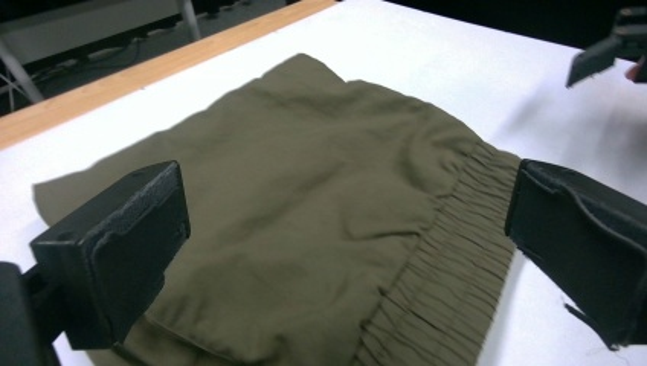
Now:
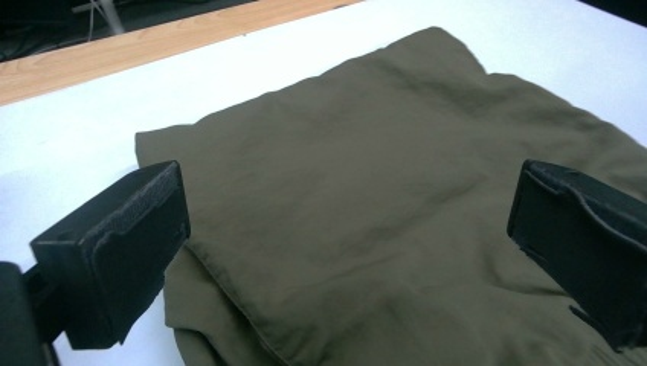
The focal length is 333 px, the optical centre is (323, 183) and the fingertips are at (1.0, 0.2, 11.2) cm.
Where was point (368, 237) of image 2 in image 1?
[244, 227]
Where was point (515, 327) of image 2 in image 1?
[354, 266]
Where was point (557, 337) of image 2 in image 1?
[383, 265]
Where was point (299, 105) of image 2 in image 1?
[186, 137]
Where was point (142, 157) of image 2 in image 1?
[40, 203]
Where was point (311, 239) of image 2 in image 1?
[194, 238]
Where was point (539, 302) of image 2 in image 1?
[375, 245]
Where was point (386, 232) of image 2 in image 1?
[261, 221]
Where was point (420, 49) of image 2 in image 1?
[287, 73]
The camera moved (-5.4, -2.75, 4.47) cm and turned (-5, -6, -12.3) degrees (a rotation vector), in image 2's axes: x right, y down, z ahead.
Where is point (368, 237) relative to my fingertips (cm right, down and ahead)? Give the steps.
Match in image 1: (244, 227)
Lens distortion: small
With the camera's turn undone = (244, 227) rotated by (5, 6, 12.3) degrees = (276, 184)
Shift in x = 276 − 368 = -92 px
Pixels from centre = 276 − 323 = -47 px
Depth = (focal length × move right − pixels from centre × move ahead) / shift = (333 × (-5.4) − (-47) × 4.47) / (-92) = (-1798.2 − (-210.09)) / (-92) = -1588.11 / (-92) = 17.3 cm
Right of the camera = (x − centre x) × depth / focal length = (368 − 323) × 17.3 / 333 = 2.3 cm
Down from the camera = (y − centre y) × depth / focal length = (237 − 183) × 17.3 / 333 = 2.8 cm
From the fingertips = (right, down, depth) − fingertips = (2.3, 2.8, 17.3) − (1.0, 0.2, 11.2) = (1.3, 2.6, 6.1) cm
Between the fingers? no
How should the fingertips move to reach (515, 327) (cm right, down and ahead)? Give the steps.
Match in image 1: (354, 266)
Lens distortion: small
With the camera's turn undone = (354, 266) rotated by (5, 6, 12.3) degrees = (373, 245)
Shift in x = 373 − 515 = -142 px
Pixels from centre = 373 − 323 = 50 px
Depth = (focal length × move right − pixels from centre × move ahead) / shift = (333 × (-5.4) − 50 × 4.47) / (-142) = (-1798.2 − 223.5) / (-142) = -2021.7 / (-142) = 14.2 cm
Right of the camera = (x − centre x) × depth / focal length = (515 − 323) × 14.2 / 333 = 8.2 cm
Down from the camera = (y − centre y) × depth / focal length = (327 − 183) × 14.2 / 333 = 6.1 cm
From the fingertips = (right, down, depth) − fingertips = (8.2, 6.1, 14.2) − (1.0, 0.2, 11.2) = (7.2, 5.9, 3.0) cm
Between the fingers? no
